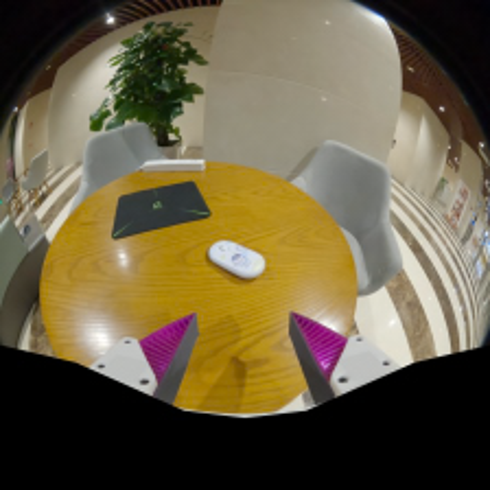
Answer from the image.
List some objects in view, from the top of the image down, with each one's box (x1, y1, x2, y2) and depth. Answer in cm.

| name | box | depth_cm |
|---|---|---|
| gray chair | [70, 122, 164, 212] | 88.9 |
| gray chair | [291, 140, 402, 295] | 96.1 |
| white rectangular box | [140, 160, 206, 173] | 59.9 |
| black laptop | [112, 182, 210, 238] | 42.5 |

